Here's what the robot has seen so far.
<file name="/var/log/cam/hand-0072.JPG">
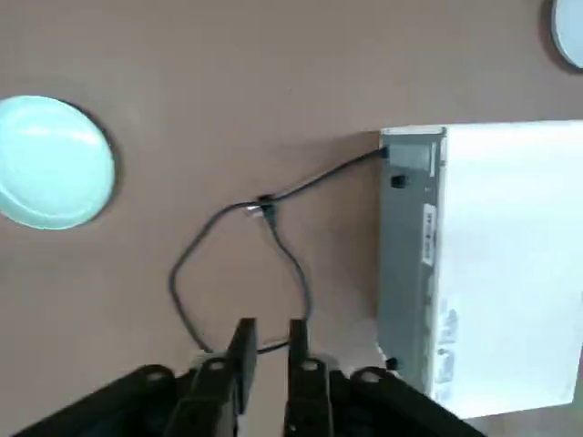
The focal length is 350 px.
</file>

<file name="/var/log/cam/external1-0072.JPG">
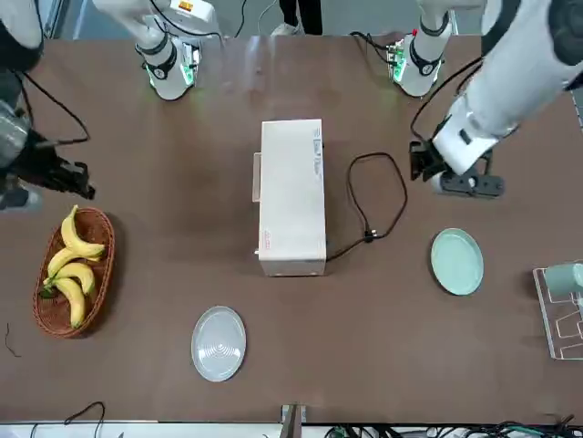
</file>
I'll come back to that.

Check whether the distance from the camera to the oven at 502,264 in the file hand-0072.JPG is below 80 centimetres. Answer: Yep.
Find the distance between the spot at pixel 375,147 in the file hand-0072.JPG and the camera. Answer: 55 centimetres.
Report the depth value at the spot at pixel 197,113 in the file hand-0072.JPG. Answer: 51 centimetres.
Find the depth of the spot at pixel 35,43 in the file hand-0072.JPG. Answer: 47 centimetres.
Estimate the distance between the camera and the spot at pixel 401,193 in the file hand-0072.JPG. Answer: 47 centimetres.
